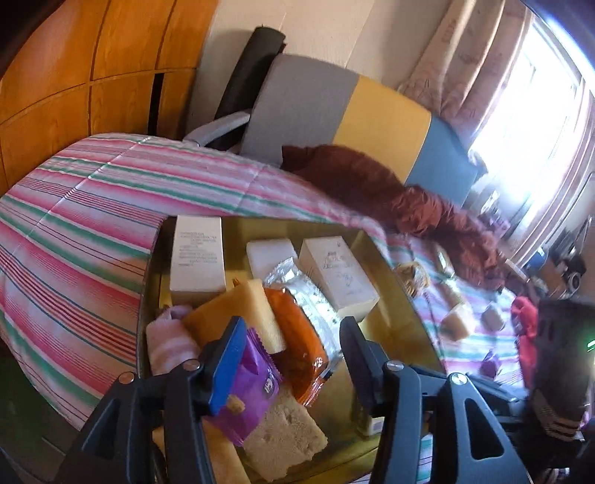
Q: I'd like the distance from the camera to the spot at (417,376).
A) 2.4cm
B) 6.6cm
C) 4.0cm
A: B)
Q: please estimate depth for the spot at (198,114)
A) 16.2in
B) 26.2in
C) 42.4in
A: C)
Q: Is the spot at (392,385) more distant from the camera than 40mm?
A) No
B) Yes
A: B)
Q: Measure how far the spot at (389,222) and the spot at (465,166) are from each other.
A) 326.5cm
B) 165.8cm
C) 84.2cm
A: C)
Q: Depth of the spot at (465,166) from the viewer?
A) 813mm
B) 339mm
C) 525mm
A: A)
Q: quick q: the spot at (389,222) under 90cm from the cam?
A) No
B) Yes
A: B)
